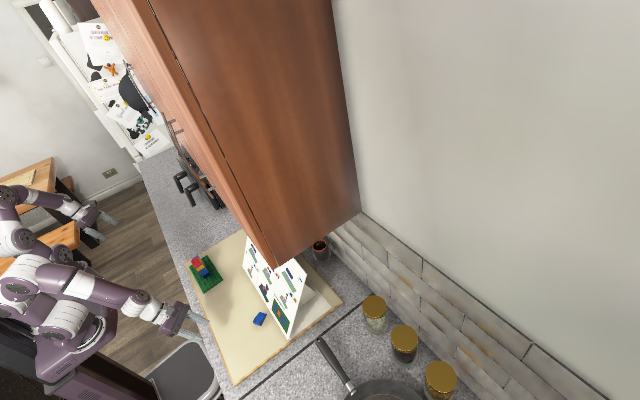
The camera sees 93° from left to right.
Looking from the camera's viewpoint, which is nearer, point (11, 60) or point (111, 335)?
point (111, 335)

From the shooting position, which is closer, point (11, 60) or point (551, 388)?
point (551, 388)

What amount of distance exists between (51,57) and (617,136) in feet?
13.627

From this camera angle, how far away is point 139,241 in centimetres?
305.7

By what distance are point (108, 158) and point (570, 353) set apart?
4366 mm

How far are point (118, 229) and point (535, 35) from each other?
12.623 feet

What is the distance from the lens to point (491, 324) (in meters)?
0.617

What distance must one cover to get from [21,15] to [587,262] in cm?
417.2

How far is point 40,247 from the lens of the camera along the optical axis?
1.138m

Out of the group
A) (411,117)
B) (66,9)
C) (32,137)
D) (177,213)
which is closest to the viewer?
(411,117)

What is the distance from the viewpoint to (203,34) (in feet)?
1.444

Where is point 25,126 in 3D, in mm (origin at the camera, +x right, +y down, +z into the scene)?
(-3000, -749, 3077)

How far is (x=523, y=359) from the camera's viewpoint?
590mm

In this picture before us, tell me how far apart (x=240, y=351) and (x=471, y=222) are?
92.1cm

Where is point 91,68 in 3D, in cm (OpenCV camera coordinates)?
(-145.5, -83.7, 192.4)

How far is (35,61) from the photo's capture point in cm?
289.8

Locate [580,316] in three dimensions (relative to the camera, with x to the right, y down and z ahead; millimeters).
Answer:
(375, 168, 435)

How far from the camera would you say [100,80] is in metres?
1.976

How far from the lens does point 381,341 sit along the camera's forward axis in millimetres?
1015

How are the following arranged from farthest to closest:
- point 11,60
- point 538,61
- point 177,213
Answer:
point 11,60 > point 177,213 > point 538,61

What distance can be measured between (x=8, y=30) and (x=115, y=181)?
1696 mm

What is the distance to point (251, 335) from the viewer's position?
1.108 meters

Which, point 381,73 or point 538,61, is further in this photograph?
point 381,73
